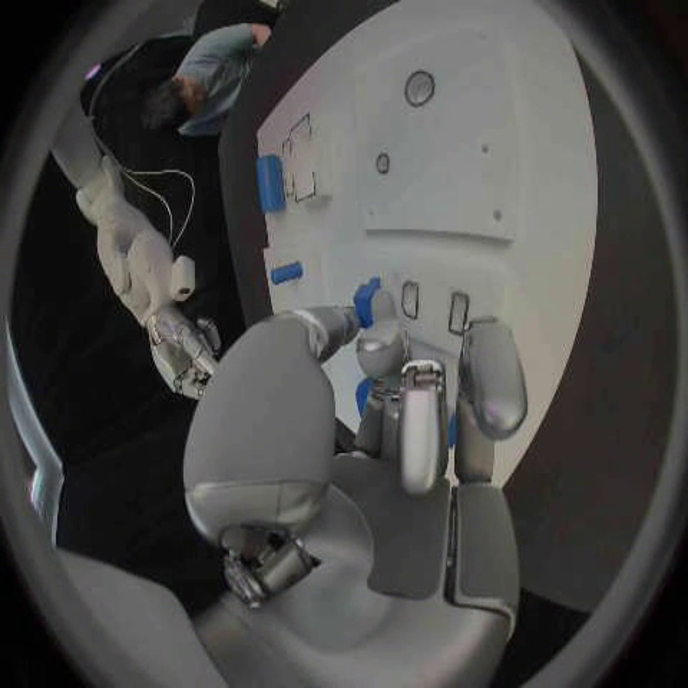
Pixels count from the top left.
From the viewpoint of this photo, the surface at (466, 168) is 82 millimeters away.
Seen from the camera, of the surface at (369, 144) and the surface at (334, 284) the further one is the surface at (334, 284).
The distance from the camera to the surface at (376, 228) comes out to 141 millimeters.
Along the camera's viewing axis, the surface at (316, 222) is 197 millimeters out.
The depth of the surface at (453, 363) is 133 millimeters.
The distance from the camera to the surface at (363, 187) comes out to 136 millimeters.
